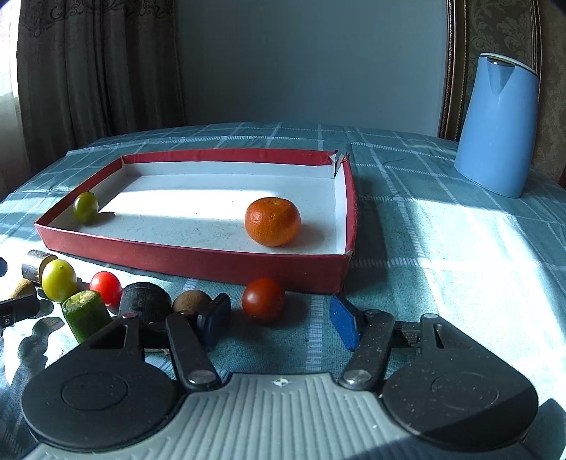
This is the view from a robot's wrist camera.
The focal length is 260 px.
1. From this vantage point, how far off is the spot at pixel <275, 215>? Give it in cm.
20.0
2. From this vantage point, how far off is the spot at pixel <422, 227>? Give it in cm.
23.6
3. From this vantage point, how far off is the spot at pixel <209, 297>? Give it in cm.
14.5
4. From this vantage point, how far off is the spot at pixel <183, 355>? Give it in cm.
6.5
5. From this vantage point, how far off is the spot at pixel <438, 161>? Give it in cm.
41.0
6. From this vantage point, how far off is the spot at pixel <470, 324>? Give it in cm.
14.2
